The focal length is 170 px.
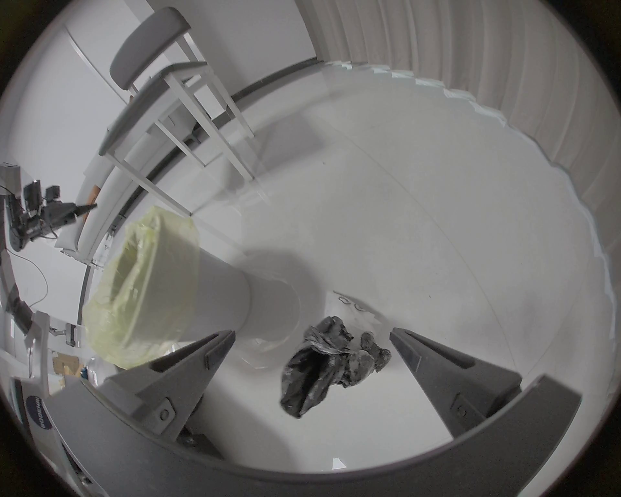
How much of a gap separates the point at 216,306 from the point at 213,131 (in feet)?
1.517

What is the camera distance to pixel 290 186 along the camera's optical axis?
0.471m

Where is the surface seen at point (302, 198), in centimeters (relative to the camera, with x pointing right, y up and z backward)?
(-2.0, 13.5, -43.6)

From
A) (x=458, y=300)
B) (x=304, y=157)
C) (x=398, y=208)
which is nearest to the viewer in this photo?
(x=458, y=300)

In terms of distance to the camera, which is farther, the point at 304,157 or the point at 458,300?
the point at 304,157

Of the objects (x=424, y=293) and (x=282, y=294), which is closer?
(x=424, y=293)

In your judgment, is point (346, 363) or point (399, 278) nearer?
point (346, 363)

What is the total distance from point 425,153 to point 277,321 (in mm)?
570

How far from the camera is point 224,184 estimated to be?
61.0 centimetres

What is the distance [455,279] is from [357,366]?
0.790ft

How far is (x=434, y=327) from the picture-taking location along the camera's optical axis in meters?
0.229

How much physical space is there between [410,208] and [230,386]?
0.570 m

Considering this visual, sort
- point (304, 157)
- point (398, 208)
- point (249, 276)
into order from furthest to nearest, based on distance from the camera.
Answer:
point (304, 157) > point (249, 276) > point (398, 208)

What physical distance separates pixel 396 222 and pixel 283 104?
3.417ft

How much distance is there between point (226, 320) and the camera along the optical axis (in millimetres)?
285

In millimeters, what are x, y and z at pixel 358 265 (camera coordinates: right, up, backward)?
(94, -31, -319)

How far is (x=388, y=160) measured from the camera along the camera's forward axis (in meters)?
0.400

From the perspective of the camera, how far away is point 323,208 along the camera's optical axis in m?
0.400

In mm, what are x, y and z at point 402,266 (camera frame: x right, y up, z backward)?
(174, -33, -290)

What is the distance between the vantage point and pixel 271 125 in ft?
2.358

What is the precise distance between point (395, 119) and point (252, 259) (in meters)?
0.665

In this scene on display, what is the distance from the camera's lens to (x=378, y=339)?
254mm

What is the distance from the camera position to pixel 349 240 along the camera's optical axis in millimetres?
346
